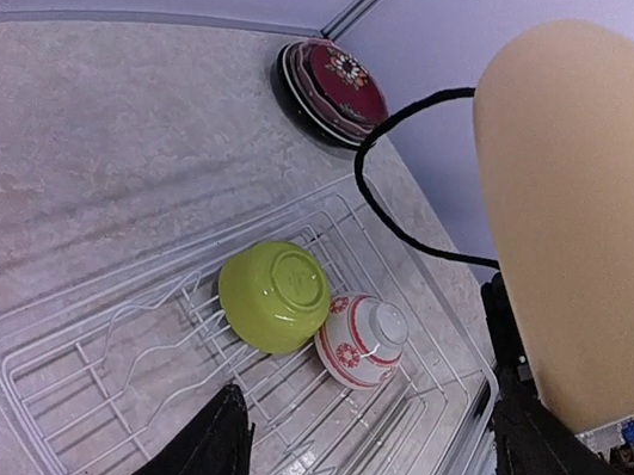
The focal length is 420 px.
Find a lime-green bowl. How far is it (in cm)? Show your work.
Position in the image: (272, 283)
Endpoints: (251, 247), (300, 345)
Size in the image = sqrt((300 - 251)^2 + (345 - 247)^2) = 110 px
Physical size: about 9.8 cm
Depth = focal length * physical size / size in the image = 420 * 9.8 / 110 = 37.4 cm
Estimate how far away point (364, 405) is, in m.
0.440
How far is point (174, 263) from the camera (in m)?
0.367
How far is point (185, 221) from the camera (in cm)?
39.9
